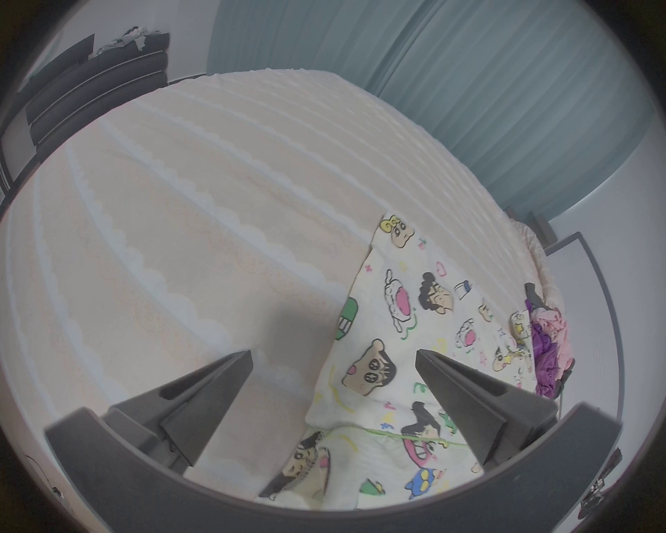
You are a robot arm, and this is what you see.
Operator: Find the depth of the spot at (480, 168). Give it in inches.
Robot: 37.1
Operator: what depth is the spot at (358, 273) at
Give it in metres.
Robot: 0.167
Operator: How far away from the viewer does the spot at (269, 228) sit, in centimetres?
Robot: 15.0
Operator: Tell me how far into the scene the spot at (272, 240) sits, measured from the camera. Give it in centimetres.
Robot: 14.7
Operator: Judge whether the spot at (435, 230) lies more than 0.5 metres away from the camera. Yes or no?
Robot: No.
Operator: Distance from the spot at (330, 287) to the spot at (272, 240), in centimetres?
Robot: 6.3
